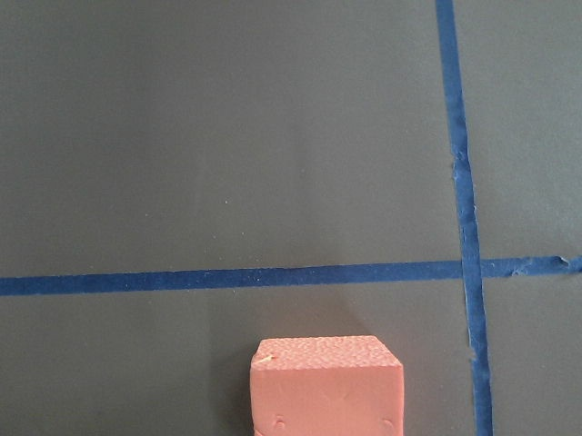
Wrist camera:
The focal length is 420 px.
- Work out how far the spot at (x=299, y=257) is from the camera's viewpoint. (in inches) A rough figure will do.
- It's 9 inches away.
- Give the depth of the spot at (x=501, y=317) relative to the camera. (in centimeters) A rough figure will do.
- The depth is 22 centimeters.
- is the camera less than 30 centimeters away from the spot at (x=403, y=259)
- Yes
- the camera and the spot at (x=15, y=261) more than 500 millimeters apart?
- No
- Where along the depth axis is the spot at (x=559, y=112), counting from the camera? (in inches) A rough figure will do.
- 9 inches or so.
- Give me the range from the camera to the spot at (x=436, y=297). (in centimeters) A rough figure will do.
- I'd say 23 centimeters.
